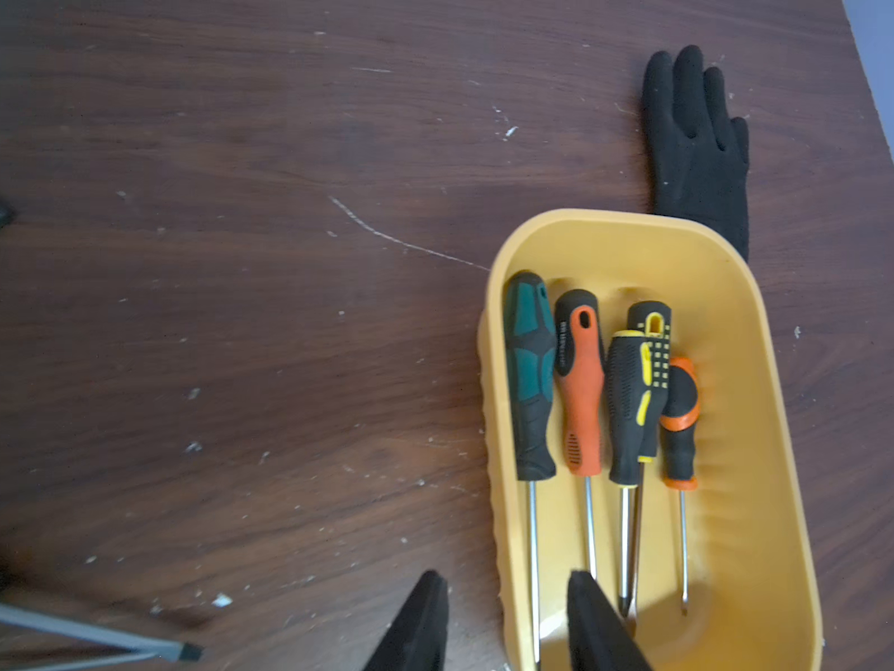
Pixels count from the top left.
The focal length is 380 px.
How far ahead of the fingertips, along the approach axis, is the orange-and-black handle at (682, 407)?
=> 0.138 meters ahead.
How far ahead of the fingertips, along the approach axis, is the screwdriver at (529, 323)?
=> 0.127 meters ahead.
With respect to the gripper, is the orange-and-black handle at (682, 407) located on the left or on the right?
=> Pretty sure it's right.
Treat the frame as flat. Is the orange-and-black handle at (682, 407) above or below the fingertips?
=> In the frame, the orange-and-black handle at (682, 407) is above the fingertips.
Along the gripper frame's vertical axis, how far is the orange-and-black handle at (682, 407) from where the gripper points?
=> Shift 0.043 meters down.
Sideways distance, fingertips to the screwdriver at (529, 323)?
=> Approximately 0.014 meters right.
